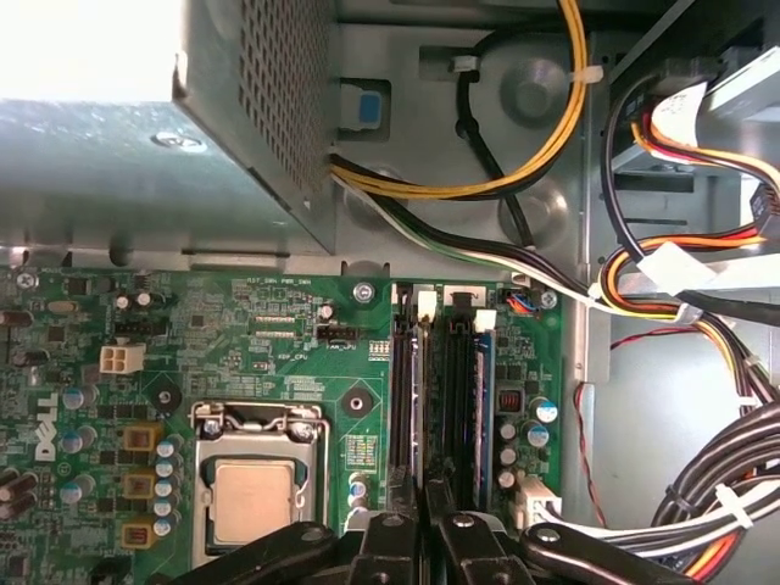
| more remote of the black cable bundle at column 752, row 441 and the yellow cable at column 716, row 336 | The yellow cable |
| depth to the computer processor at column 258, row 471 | 18.2 cm |
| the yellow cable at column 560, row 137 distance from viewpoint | 15.1 cm |
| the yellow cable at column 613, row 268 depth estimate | 16.4 cm |
